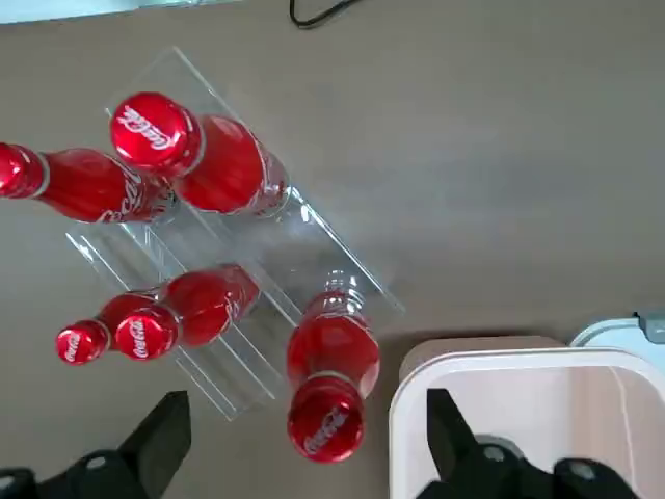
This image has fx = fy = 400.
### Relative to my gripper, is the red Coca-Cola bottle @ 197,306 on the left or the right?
Hmm, left.

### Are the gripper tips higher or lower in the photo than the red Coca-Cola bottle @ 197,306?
The gripper tips are lower in the photo.

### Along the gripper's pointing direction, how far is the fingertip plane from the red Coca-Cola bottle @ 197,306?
103mm in the pointing direction.

